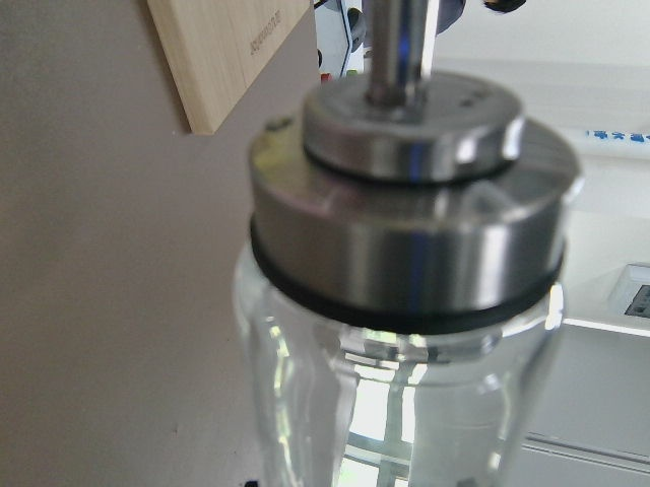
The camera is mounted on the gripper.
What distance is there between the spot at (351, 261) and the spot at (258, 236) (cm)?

9.8

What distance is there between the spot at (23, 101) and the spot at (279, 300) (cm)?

21.6

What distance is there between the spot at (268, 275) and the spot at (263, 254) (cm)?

2.0

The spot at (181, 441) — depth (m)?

0.383

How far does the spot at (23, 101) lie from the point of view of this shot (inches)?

8.1

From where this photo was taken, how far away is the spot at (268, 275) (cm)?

38.1

